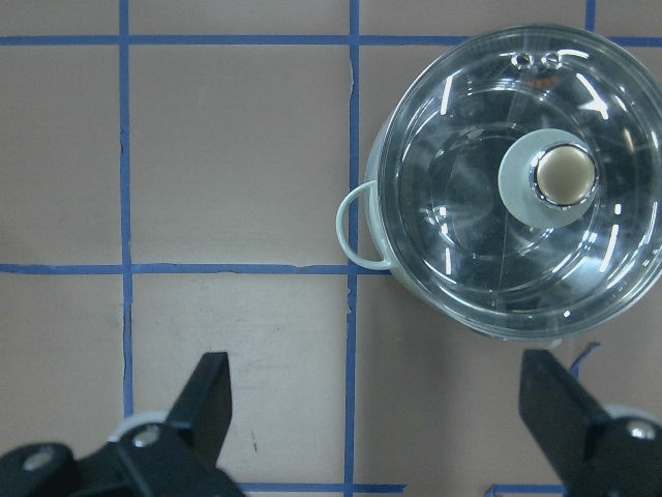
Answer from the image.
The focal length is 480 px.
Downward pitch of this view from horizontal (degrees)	86 deg
